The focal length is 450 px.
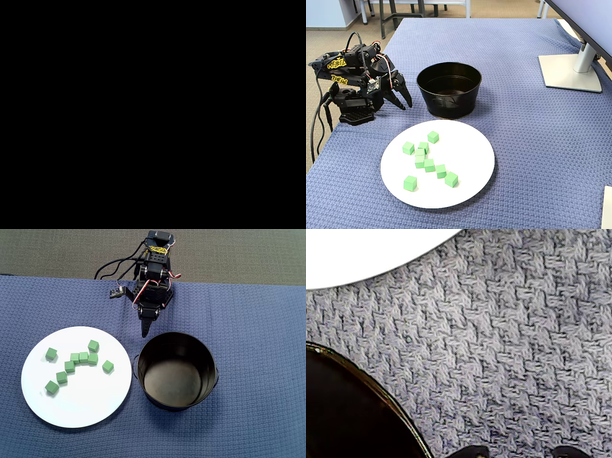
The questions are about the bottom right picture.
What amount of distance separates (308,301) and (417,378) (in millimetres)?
62

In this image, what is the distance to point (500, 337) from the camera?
5.69 inches

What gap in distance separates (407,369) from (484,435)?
37mm

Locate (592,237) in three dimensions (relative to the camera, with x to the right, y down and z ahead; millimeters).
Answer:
(39, -32, 123)

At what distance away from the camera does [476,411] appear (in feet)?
0.503

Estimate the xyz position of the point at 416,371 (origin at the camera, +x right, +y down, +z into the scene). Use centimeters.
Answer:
(-1.6, 1.0, 16.2)

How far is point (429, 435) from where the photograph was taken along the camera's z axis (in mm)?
165

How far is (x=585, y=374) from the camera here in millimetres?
134

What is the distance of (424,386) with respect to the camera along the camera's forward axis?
0.530ft

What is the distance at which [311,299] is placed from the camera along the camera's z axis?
0.180 m

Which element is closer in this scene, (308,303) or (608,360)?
(608,360)

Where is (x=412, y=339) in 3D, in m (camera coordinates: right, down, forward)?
(-0.017, -0.001, 0.161)

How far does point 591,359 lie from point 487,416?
1.65 inches

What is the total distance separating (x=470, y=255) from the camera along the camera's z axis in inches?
5.64

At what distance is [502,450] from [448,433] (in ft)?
0.070

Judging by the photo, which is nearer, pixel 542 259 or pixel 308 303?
pixel 542 259

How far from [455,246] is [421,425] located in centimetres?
6.8

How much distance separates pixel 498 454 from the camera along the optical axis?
0.152m

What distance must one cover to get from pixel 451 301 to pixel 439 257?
1.6cm

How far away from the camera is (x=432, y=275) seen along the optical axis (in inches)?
5.96
